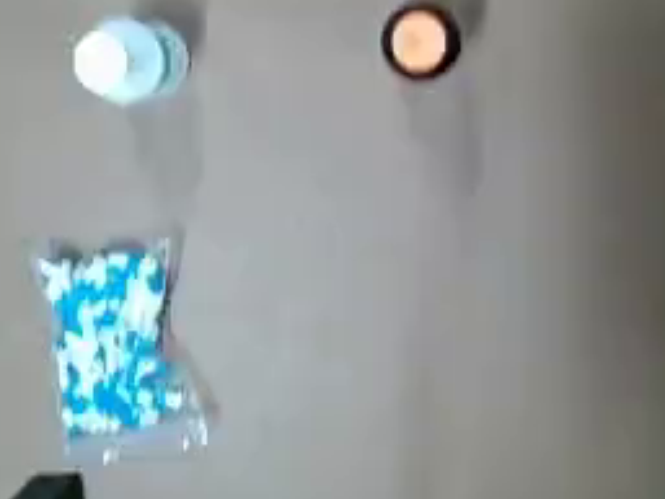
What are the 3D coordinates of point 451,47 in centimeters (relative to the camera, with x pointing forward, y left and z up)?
(55.0, -6.7, 11.3)

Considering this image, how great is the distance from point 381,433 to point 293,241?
5.45 inches

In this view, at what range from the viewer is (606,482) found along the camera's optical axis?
658 mm

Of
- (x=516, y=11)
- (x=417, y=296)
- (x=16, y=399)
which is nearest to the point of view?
(x=516, y=11)

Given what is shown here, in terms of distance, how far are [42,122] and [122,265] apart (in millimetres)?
104

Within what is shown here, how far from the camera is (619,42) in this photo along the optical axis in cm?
60.3

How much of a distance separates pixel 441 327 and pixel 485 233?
0.220 ft

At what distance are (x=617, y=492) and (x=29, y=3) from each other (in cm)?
49.1

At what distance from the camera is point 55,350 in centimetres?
68.0

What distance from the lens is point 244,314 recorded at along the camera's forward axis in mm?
663

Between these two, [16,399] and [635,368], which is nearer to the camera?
[635,368]

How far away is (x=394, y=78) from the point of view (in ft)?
2.046

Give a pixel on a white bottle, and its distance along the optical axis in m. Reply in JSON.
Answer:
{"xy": [130, 63], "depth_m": 0.550}

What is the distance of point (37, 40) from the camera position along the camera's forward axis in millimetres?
644

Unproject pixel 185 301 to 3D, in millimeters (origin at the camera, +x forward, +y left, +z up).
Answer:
(666, 93, -32)

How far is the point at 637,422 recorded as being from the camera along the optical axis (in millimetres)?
648

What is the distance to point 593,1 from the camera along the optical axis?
1.968 feet

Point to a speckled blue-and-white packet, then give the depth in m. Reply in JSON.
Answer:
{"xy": [115, 345], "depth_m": 0.667}

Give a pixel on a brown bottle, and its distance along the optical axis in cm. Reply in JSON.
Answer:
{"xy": [417, 40], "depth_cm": 52.2}

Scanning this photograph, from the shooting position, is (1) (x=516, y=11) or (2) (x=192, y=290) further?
(2) (x=192, y=290)
